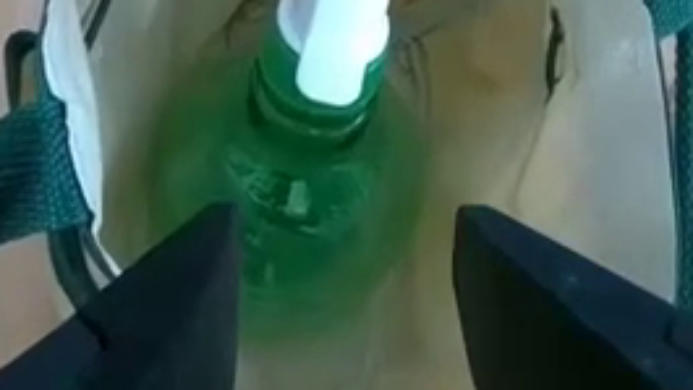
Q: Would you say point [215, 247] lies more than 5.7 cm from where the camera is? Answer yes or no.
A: yes
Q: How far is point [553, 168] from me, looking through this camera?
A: 21.5 cm
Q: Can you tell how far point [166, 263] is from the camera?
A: 8.6 cm
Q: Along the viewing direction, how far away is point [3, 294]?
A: 28.7 cm
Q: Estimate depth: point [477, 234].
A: 9.8 cm
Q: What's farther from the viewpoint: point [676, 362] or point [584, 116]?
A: point [584, 116]
